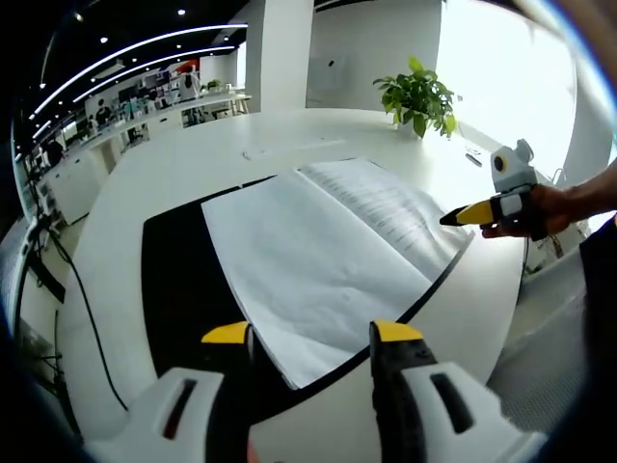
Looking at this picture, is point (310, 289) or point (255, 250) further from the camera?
point (255, 250)

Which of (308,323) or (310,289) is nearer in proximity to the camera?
(308,323)

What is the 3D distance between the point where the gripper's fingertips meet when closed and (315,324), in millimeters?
60

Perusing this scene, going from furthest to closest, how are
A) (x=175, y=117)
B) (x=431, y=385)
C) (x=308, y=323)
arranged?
(x=175, y=117) > (x=308, y=323) > (x=431, y=385)

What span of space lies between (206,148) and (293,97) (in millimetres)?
2645

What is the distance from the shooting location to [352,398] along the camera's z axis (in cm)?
12.2

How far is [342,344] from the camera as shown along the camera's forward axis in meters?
0.157

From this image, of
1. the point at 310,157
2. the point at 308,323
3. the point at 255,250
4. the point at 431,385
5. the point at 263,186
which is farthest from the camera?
the point at 310,157

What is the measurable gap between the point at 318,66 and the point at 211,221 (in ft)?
11.884

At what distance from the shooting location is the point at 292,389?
12.7 centimetres

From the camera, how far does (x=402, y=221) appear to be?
0.912 feet

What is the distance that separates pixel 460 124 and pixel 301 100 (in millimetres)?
2229

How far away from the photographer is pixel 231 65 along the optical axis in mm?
4345

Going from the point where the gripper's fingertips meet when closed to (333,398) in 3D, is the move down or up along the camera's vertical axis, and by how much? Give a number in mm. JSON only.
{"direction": "down", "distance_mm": 76}

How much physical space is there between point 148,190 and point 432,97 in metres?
0.956

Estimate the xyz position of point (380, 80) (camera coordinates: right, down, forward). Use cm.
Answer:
(28.2, -61.6, 62.4)

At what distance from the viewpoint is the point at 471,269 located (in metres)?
0.226

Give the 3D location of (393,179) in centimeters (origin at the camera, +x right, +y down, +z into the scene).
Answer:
(17.0, -10.6, 38.4)

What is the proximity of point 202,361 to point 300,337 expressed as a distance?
0.111 m

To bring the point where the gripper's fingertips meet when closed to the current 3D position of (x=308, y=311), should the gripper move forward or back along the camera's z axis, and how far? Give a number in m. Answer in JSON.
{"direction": "forward", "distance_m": 0.064}

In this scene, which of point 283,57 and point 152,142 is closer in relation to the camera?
point 152,142

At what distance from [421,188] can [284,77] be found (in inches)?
109.75

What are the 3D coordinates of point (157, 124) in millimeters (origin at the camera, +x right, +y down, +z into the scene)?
(-1582, -1102, 1429)

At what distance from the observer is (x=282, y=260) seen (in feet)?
0.730

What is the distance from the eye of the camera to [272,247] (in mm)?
236

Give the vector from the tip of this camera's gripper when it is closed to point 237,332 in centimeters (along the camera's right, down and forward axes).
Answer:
(-4.2, -0.6, -2.3)

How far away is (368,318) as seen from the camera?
17.5 cm
